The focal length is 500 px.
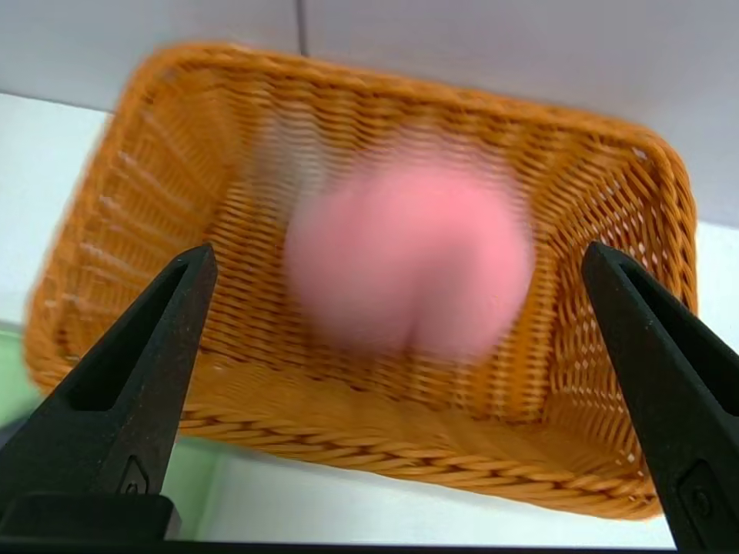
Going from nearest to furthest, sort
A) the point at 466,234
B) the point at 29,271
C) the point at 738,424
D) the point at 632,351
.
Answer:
the point at 738,424
the point at 632,351
the point at 466,234
the point at 29,271

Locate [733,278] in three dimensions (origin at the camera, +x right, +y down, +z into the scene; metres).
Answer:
(0.247, 0.001, 0.345)

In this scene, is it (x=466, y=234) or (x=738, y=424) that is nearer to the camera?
(x=738, y=424)

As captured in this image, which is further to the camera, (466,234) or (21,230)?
(21,230)

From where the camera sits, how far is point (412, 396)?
0.29 m

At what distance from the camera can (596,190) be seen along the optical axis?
11.57 inches

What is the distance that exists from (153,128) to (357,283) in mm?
144

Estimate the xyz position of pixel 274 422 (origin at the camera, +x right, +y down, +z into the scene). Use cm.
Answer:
(-3.9, 5.9, 20.2)

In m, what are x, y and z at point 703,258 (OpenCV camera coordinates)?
(0.230, -0.013, 0.349)

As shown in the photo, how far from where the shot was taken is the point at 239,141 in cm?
31.5

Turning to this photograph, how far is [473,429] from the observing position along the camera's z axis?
9.97 inches

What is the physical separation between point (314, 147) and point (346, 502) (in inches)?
8.22

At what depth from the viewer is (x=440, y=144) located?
11.47 inches

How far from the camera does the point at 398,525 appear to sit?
0.27 meters

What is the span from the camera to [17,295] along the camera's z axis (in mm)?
305

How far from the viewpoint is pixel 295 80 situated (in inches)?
10.81

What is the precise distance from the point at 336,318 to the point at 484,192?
9.8cm

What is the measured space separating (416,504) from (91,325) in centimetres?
19.4

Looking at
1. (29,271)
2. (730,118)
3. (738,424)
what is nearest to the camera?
(738,424)

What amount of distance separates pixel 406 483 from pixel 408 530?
0.02m

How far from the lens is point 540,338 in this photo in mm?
307

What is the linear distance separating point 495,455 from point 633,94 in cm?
19.5
